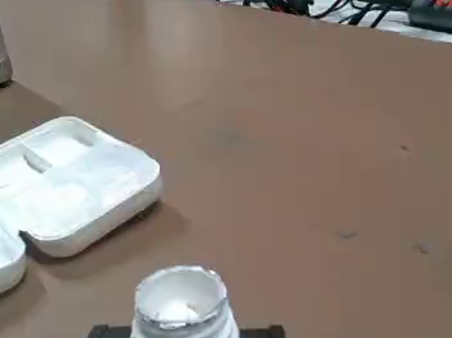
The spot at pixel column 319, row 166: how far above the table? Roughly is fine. roughly 0cm
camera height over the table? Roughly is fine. roughly 15cm
